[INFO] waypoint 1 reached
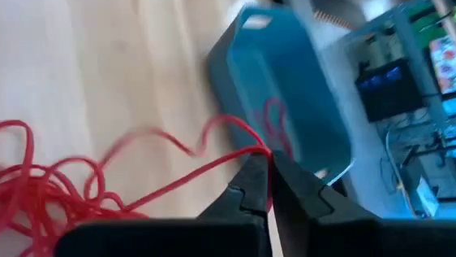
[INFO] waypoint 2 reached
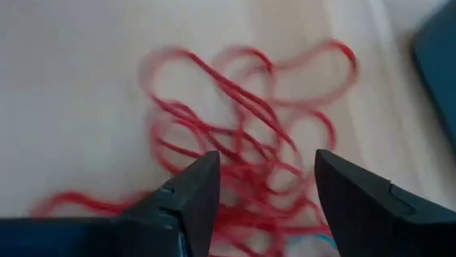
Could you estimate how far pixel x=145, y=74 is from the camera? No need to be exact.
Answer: approx. 6 inches
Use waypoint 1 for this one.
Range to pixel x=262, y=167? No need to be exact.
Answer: approx. 3 inches
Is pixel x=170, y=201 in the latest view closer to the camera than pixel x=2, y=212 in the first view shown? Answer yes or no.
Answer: yes
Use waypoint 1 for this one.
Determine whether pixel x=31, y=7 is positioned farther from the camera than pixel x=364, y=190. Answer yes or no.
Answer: no
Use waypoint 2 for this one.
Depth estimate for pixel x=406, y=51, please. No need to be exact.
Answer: approx. 6 inches
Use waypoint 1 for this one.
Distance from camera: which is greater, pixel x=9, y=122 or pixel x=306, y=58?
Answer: pixel x=306, y=58
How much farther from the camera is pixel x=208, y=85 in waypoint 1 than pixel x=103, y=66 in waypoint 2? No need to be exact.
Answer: 4 inches
